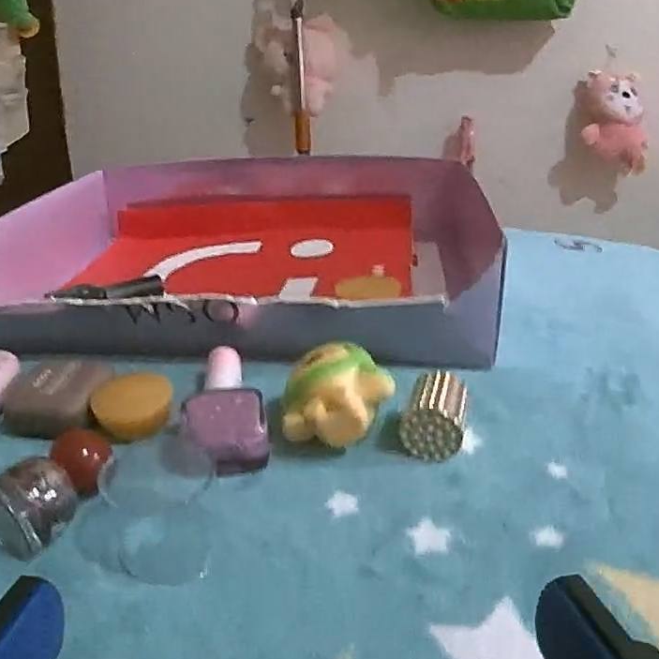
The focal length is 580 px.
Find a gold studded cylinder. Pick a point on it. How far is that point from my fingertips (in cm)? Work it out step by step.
Where the fingertips would meet: pixel (302, 574), depth ~ 12.9 cm
Gold studded cylinder: pixel (434, 419), depth ~ 21.4 cm
Forward = object depth - fingertip depth = 21.4 - 12.9 = 8.5 cm
Right of the fingertips ~ 5.1 cm
Down from the fingertips ~ -3.5 cm
Distance = sqrt(forward**2 + right**2 + down**2) = sqrt(8.5**2 + 5.1**2 + (-3.5)**2) = 10.5 cm
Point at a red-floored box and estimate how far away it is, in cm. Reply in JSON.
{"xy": [277, 258], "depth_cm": 42.2}
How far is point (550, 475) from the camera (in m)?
0.210
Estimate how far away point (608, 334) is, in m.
0.306
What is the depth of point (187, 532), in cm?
19.9
